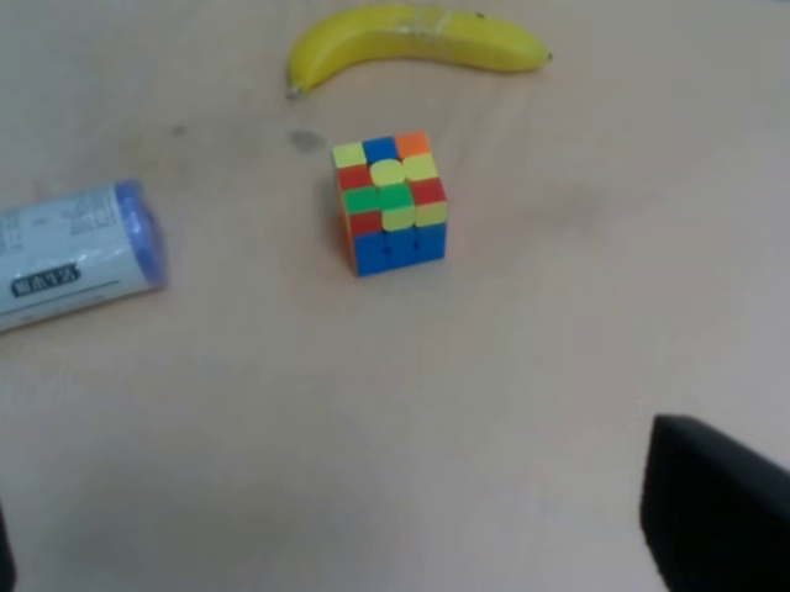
Reading the photo as a north-up map, which of the yellow banana at (475, 40) or the cube at (393, 197) would you reach first when walking in from its southern edge? the cube
If you slide a sheet of paper up over the printed photo from its bottom edge, which of the cube at (393, 197) or the yellow banana at (475, 40) gets hidden first? the cube
